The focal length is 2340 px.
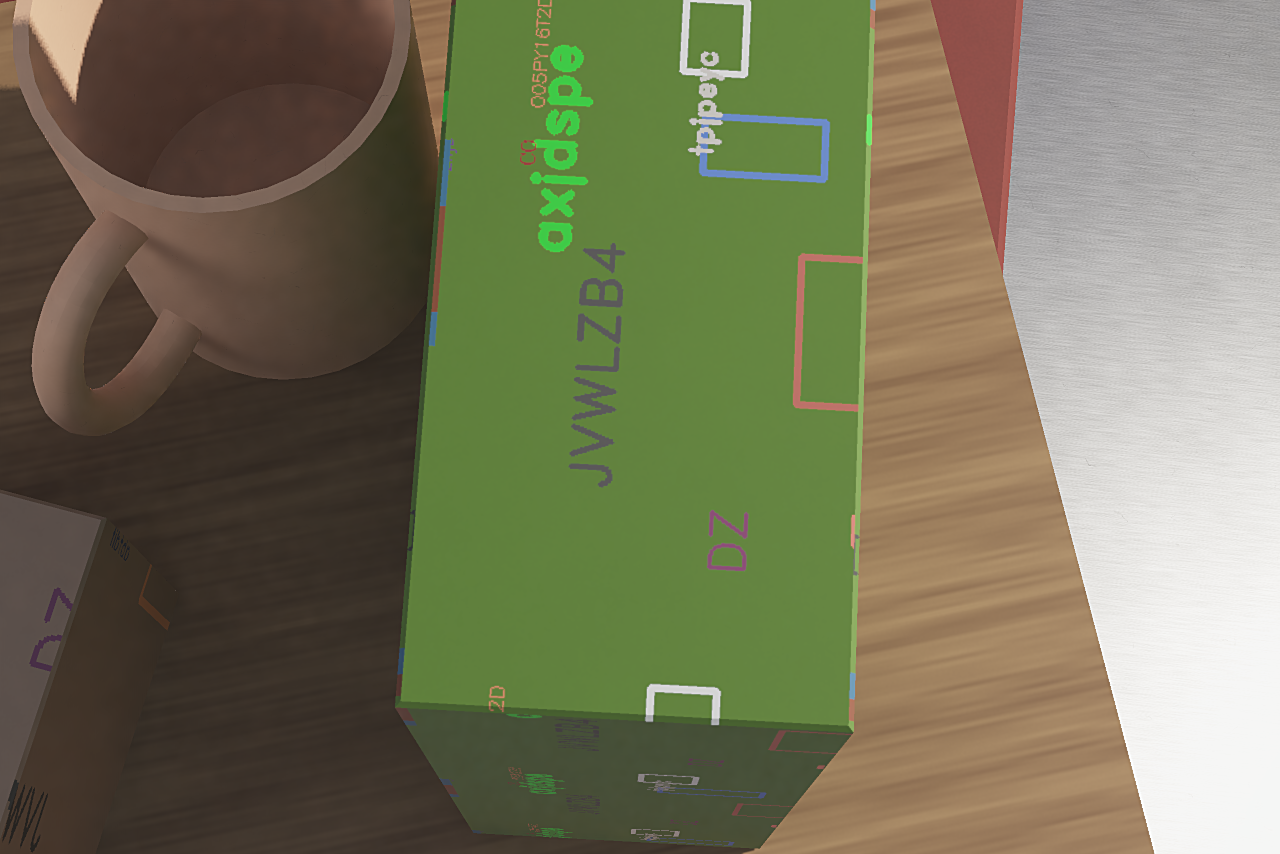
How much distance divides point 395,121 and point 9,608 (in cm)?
11.9

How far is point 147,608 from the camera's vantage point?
505mm

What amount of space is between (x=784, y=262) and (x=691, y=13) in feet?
0.135

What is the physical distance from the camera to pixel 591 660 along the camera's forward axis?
0.324 metres

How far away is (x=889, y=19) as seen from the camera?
0.570 m

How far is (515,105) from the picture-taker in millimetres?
345

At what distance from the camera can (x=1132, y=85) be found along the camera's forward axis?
138.5cm

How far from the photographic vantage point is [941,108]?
1.853 feet

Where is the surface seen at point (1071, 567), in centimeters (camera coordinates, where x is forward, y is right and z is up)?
(53.7, 9.9, -3.2)

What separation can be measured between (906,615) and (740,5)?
8.53 inches

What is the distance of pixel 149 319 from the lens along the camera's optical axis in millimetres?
548

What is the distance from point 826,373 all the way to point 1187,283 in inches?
41.82

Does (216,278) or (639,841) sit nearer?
(216,278)

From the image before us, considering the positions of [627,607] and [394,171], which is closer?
[627,607]

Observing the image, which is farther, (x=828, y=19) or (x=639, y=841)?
(x=639, y=841)

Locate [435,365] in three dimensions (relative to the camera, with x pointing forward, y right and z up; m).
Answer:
(0.335, -0.029, 0.009)

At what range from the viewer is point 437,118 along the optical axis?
562mm
